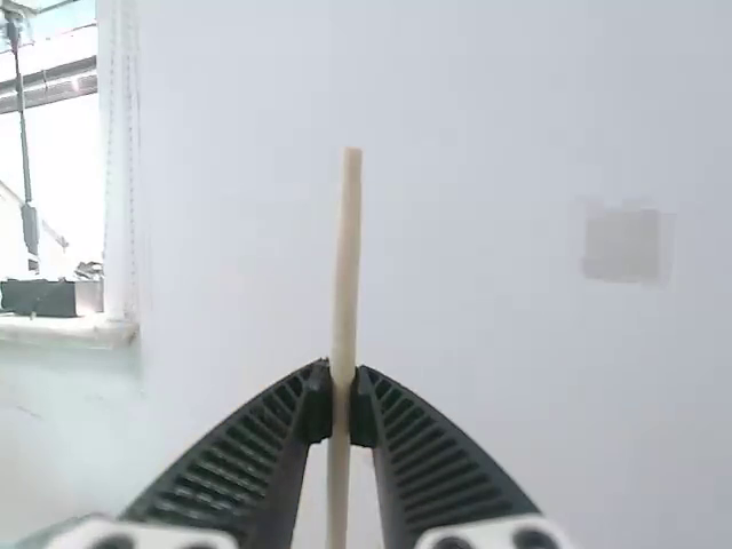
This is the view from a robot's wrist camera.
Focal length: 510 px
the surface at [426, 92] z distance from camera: 18.2in
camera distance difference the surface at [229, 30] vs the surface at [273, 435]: 17.1in
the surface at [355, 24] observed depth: 19.0in
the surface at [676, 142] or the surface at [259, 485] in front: the surface at [259, 485]
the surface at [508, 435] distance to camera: 18.3in
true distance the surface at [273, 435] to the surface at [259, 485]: 0.5in
